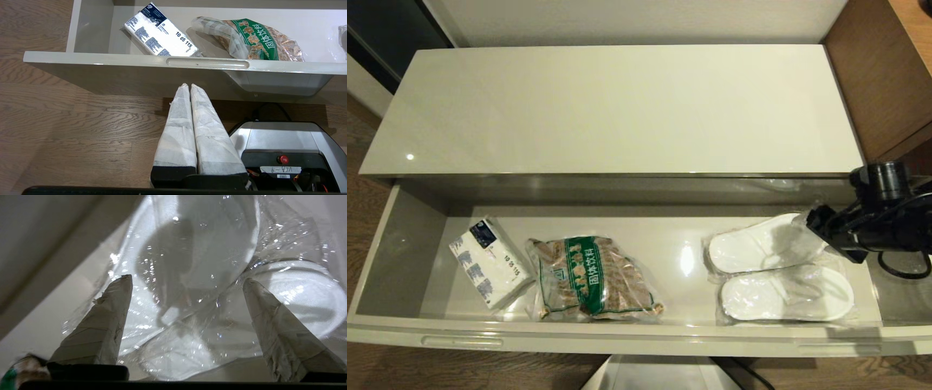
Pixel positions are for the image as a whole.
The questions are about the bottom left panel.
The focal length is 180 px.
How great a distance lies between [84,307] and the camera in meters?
0.24

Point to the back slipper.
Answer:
(189, 249)
